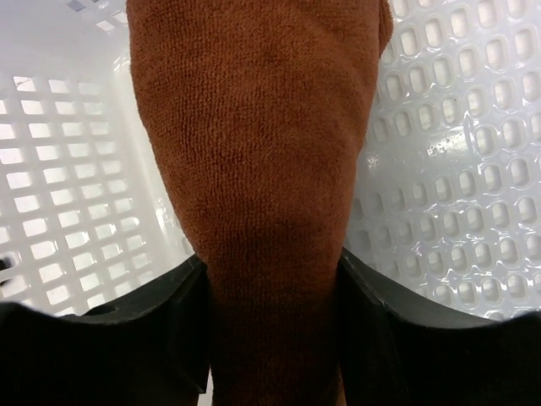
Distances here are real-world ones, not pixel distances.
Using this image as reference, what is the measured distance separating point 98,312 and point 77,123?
5.00 inches

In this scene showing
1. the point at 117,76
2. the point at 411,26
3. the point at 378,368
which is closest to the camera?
the point at 378,368

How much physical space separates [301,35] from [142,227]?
0.13 m

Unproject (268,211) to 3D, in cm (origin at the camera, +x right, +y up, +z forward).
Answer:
(-0.3, -0.1, 9.7)

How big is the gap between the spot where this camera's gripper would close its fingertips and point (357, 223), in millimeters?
41

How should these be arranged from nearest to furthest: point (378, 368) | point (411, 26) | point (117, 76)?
1. point (378, 368)
2. point (411, 26)
3. point (117, 76)

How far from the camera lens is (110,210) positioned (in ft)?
0.55

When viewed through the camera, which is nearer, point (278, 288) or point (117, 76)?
point (278, 288)

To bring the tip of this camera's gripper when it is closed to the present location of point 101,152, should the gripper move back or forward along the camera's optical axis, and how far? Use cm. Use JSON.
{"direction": "forward", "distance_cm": 2.0}

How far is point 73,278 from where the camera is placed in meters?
0.15

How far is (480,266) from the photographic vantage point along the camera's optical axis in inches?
5.74

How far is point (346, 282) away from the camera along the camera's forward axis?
112 mm

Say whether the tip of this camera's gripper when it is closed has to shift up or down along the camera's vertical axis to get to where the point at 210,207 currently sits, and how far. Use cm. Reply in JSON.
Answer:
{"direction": "up", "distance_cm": 1.8}

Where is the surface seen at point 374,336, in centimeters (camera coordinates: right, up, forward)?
(2.4, -3.2, 8.3)

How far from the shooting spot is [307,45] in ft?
0.32

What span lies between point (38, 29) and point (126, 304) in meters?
0.14

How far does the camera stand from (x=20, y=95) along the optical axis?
143mm

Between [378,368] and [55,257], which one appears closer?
[378,368]

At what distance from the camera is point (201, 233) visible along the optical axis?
0.10m

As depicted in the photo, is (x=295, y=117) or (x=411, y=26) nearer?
(x=295, y=117)

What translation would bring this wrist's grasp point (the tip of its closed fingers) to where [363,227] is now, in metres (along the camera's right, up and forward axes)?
(0.042, 0.009, 0.008)

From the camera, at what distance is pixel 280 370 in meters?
0.10

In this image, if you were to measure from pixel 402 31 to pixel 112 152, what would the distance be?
150 millimetres

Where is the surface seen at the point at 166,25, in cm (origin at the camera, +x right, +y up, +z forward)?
(-3.2, 5.2, 9.4)

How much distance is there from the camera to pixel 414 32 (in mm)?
136

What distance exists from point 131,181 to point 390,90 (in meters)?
0.14

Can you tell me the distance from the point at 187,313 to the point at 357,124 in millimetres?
80
